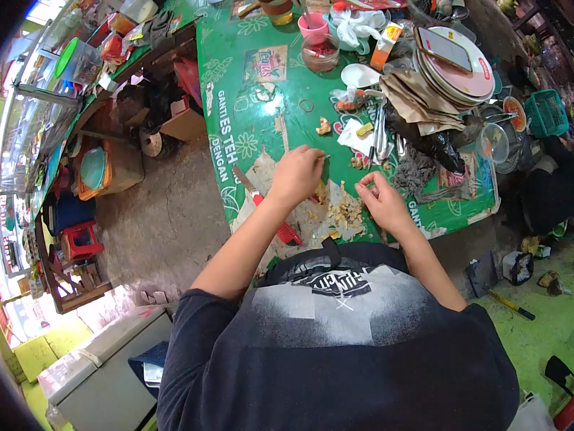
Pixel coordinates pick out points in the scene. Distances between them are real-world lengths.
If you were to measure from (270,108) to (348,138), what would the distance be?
20.0 centimetres

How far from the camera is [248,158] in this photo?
0.51 metres

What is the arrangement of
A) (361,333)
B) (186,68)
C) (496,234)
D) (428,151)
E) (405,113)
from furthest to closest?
(496,234), (186,68), (428,151), (405,113), (361,333)

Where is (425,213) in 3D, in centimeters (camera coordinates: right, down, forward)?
(32.1, -0.3, 44.2)

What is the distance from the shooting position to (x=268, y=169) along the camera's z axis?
502 millimetres

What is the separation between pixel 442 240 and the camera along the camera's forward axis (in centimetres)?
124.1

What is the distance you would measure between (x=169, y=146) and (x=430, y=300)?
5.269 feet

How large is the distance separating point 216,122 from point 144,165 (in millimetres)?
1306

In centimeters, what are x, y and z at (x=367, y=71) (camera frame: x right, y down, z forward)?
(18.4, -34.2, 41.6)

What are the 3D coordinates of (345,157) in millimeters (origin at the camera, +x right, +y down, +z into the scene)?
(130, -130, 471)

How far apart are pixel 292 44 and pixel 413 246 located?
1.838 ft

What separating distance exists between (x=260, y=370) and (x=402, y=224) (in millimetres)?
321

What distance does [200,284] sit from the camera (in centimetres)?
35.4

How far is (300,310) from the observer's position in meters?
0.23

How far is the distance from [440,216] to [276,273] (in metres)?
0.40

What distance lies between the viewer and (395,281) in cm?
23.5

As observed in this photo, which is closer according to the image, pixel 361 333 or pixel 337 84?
pixel 361 333

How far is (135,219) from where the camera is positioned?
1.55 meters

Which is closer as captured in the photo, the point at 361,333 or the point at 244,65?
the point at 361,333

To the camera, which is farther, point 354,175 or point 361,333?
point 354,175

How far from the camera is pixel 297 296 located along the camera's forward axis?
24.5 cm

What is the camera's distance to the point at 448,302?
0.998 feet

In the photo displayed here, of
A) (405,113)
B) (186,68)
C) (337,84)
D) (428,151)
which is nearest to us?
(405,113)
